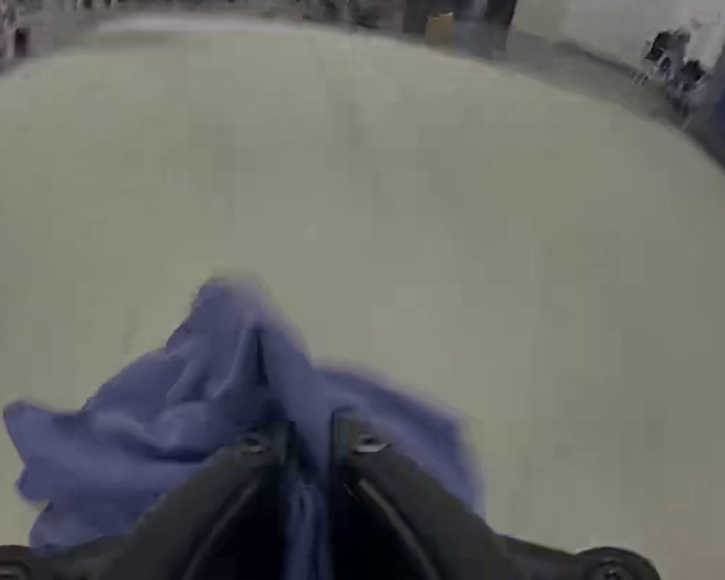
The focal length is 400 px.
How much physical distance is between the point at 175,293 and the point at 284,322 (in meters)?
0.090

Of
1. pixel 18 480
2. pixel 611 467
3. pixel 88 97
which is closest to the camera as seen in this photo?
pixel 18 480

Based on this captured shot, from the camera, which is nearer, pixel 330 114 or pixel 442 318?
pixel 442 318

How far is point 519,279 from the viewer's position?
39.3 cm

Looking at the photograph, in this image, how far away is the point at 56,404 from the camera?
8.07 inches

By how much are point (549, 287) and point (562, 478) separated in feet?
0.657

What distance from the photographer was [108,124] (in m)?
0.441

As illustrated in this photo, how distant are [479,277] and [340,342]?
16.0 centimetres

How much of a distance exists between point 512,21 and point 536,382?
7.303m

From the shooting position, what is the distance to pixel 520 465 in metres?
0.258

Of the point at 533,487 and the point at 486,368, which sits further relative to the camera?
the point at 486,368

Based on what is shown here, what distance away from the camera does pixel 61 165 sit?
1.195 feet

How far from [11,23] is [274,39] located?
36.45 inches

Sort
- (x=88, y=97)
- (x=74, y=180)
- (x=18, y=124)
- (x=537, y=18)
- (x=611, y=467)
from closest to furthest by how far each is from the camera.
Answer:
1. (x=611, y=467)
2. (x=74, y=180)
3. (x=18, y=124)
4. (x=88, y=97)
5. (x=537, y=18)

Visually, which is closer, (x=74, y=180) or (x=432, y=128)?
(x=74, y=180)

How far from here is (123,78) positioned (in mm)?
553

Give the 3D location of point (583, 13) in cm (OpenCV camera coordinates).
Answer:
(402.7, -451.9, 526.8)

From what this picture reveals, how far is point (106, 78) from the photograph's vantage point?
54.8cm

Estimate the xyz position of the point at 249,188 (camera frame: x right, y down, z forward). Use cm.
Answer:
(-11.7, -10.6, 40.2)

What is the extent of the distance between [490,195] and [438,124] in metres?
0.207

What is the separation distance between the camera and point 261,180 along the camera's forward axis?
0.414 meters

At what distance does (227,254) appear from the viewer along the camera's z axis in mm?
332

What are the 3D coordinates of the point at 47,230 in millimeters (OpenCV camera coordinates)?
(-293, -48, 298)
